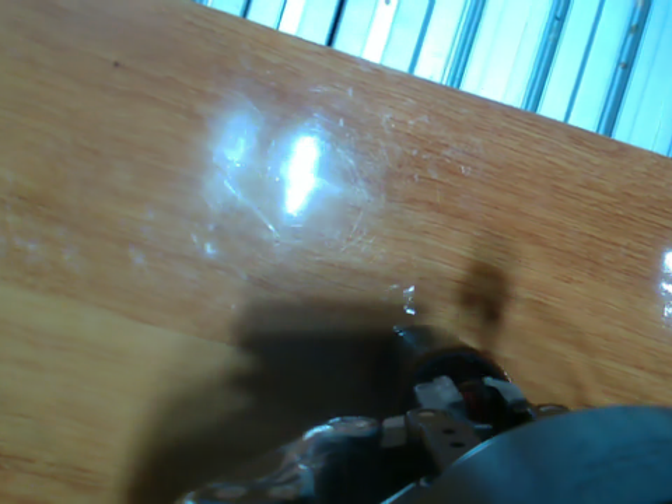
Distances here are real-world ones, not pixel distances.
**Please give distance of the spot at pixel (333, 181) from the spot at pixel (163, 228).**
approximately 3.6 in

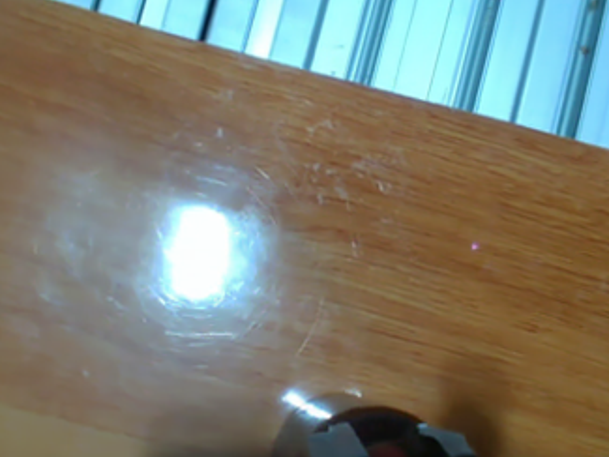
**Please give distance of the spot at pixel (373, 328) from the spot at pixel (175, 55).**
approximately 5.5 in

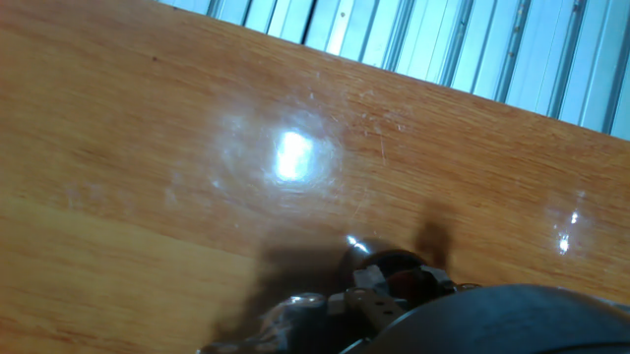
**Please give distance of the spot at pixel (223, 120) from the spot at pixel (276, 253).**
approximately 4.1 in

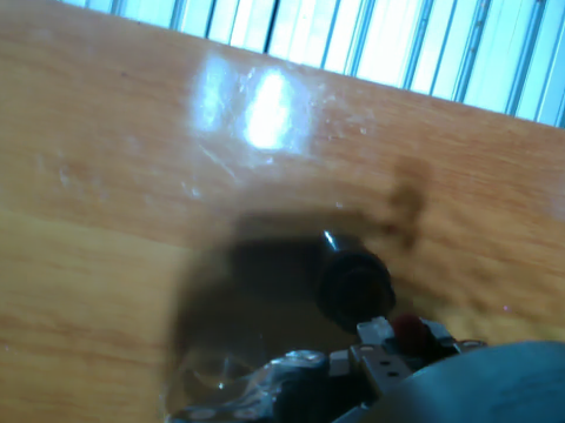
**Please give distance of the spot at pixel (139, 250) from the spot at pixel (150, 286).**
approximately 1.2 in

